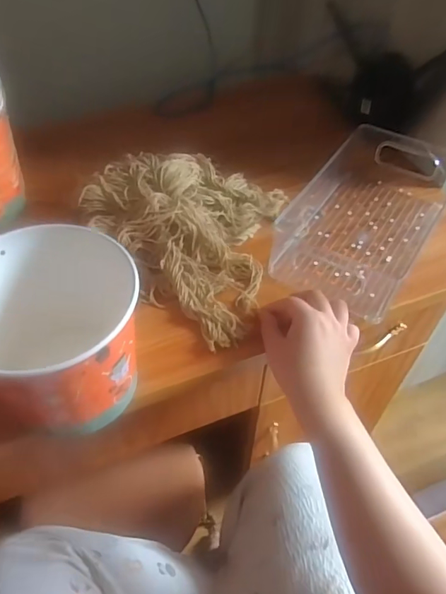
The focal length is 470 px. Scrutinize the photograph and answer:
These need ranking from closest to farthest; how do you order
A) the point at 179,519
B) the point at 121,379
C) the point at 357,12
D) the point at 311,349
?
the point at 121,379 → the point at 311,349 → the point at 179,519 → the point at 357,12

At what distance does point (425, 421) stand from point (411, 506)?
42.03 inches

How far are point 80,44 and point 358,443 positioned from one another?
695 millimetres

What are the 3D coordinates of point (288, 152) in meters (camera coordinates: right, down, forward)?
(0.103, -0.225, 0.795)

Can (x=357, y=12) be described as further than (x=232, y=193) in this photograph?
Yes

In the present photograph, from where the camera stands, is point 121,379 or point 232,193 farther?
point 232,193

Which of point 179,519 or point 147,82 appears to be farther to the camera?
point 147,82

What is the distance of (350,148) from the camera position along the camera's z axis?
2.310ft

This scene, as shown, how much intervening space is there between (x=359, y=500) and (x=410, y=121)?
529 millimetres

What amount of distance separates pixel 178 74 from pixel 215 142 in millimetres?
137

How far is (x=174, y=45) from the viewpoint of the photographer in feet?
2.690

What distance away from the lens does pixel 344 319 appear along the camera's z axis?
505 mm

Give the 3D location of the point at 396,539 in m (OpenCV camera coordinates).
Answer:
(0.153, 0.214, 0.398)

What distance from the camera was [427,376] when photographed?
47.13 inches

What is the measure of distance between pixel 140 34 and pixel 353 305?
543 millimetres

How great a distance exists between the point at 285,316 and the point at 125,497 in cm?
38.8

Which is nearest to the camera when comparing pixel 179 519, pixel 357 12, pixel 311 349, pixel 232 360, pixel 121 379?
pixel 121 379

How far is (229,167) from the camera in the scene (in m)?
0.786

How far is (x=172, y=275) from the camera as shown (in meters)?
0.550

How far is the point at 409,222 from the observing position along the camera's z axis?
65.4 cm

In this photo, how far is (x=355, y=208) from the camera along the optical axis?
2.198 ft

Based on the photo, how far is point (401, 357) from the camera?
29.33 inches

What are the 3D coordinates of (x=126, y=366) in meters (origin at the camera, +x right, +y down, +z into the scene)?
(-0.087, 0.063, 0.414)
